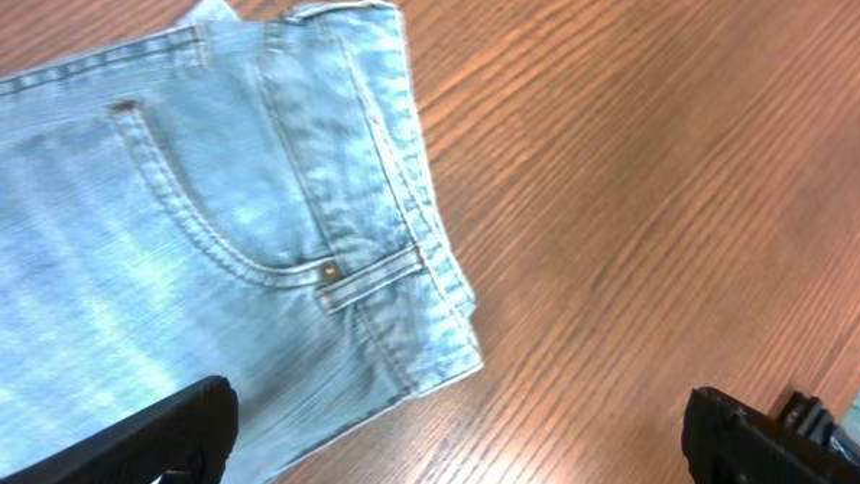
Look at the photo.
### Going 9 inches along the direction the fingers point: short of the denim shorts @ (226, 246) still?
no

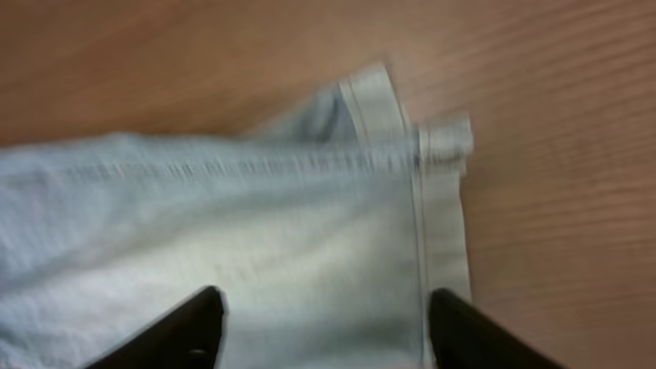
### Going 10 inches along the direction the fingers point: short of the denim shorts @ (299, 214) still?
no

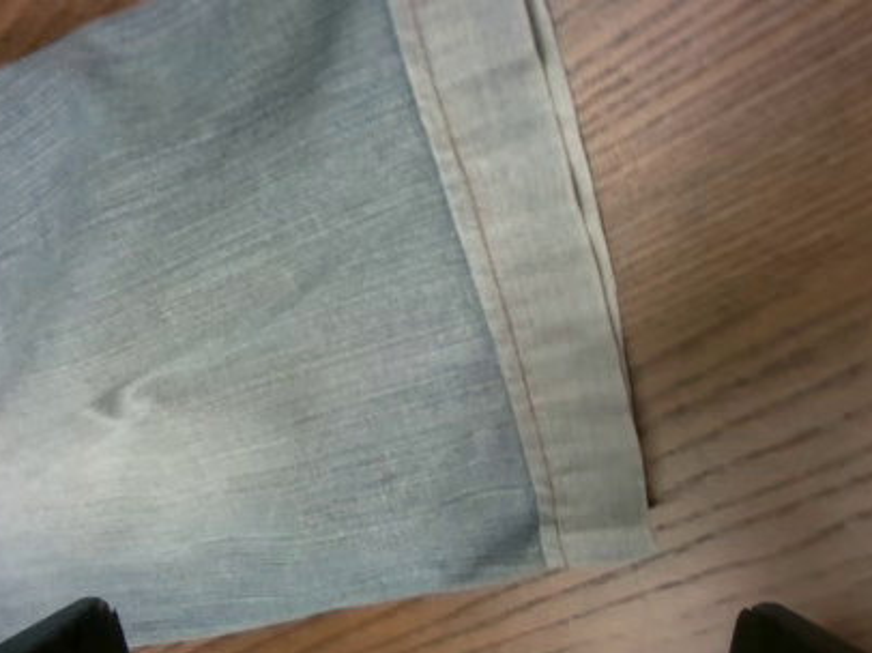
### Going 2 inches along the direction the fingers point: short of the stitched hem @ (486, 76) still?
yes

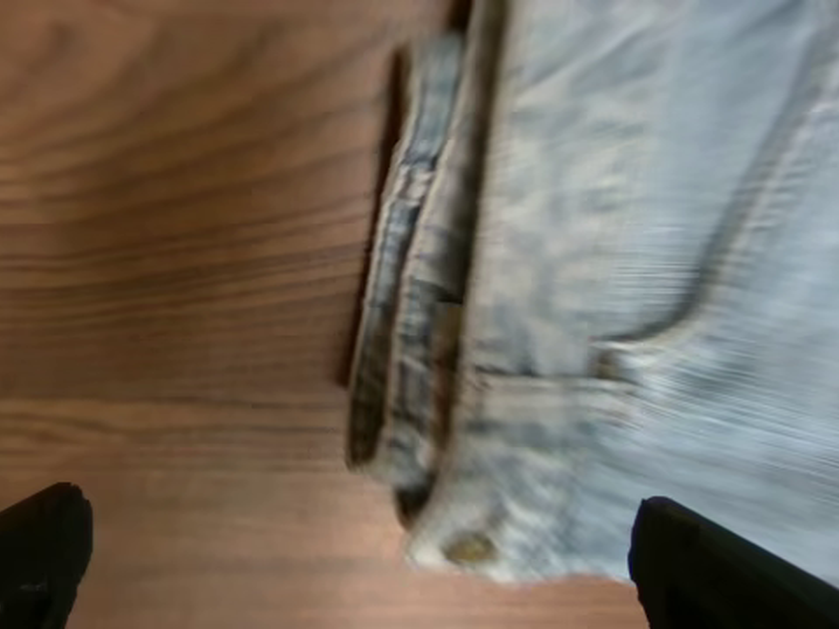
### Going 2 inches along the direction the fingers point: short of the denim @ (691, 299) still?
yes

